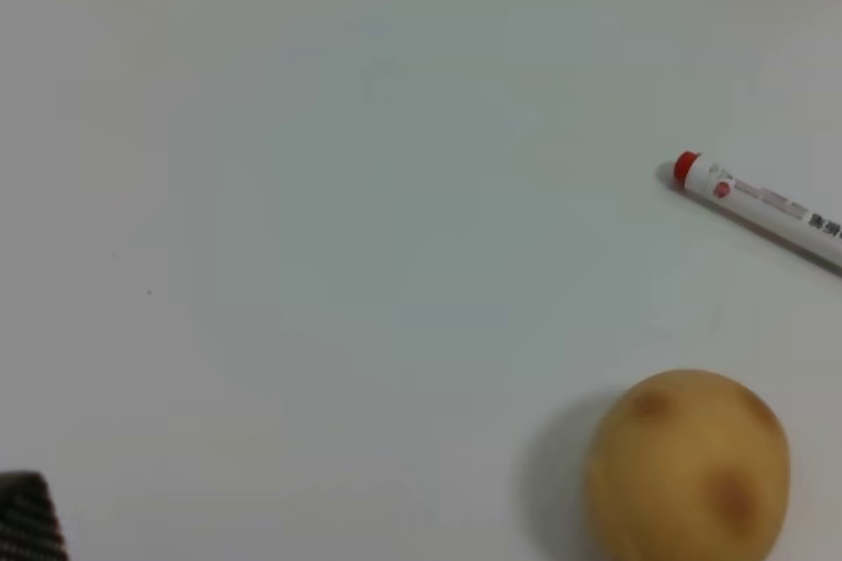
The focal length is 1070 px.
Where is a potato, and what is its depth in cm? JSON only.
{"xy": [690, 462], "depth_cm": 33.3}
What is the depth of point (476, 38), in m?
0.539
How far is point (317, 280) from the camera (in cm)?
44.3
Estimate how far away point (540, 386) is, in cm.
41.2
